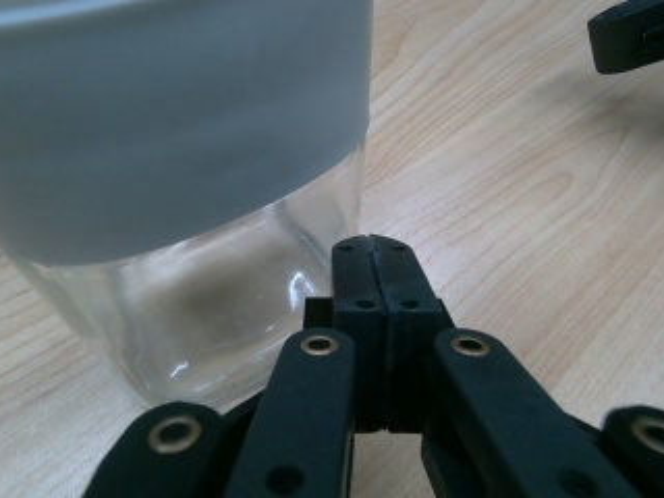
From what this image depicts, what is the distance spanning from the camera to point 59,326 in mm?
160

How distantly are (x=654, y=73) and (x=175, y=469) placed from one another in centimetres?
35.8

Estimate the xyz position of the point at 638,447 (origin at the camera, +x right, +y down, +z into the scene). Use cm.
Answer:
(3.7, 2.4, 5.4)

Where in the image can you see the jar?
(194, 177)

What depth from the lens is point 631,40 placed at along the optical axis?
0.770ft

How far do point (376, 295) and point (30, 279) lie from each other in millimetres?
142

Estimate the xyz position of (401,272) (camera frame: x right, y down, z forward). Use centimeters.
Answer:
(1.5, 0.5, 9.7)

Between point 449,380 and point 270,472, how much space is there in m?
0.030

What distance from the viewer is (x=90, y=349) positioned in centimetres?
15.8

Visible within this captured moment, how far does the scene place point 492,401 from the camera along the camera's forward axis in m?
0.060

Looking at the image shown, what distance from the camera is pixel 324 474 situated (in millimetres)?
49

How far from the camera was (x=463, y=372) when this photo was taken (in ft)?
0.219

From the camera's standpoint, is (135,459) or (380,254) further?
(380,254)

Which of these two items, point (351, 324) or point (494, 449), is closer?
point (494, 449)

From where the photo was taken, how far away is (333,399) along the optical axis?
0.200 ft

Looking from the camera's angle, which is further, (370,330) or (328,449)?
(370,330)

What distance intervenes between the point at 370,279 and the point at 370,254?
21mm

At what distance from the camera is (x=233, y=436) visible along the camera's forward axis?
62 mm
